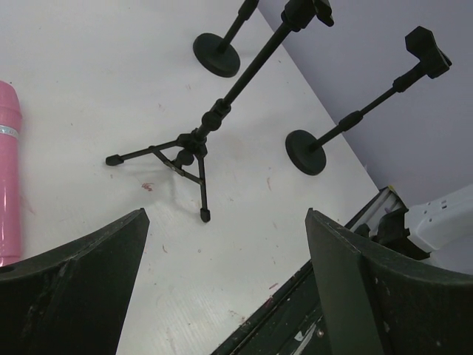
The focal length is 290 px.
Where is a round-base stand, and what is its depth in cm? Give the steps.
Pixel: (224, 64)
Edge pixels: (196, 39), (237, 71)
Span in pixels = √((237 - 196)² + (71 - 39)²) = 52 px
True span ≈ 10.4 cm
Distance = focal length × true span / span in pixels = 290 × 10.4 / 52 = 58.0 cm
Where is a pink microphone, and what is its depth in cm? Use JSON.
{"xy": [10, 115], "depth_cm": 31.8}
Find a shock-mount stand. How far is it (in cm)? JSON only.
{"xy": [299, 11], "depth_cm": 22.0}
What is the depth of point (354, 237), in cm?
10.3
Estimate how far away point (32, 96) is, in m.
0.376
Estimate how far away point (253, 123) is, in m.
0.595
